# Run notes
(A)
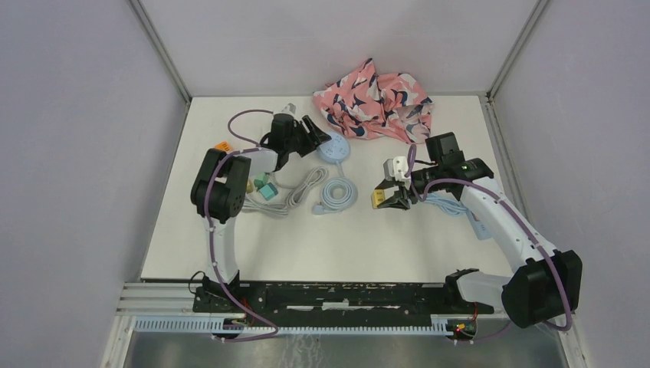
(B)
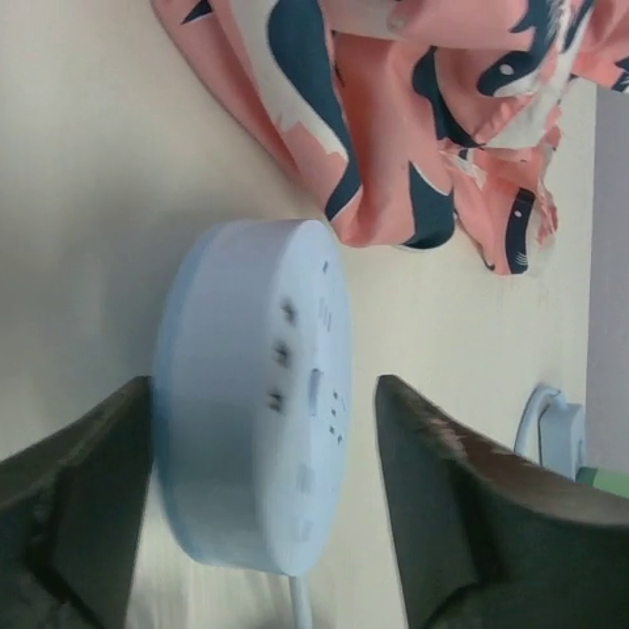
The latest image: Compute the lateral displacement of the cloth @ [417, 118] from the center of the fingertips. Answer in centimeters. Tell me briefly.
Probably 5 cm right.
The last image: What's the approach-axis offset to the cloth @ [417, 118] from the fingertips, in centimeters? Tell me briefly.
About 10 cm.
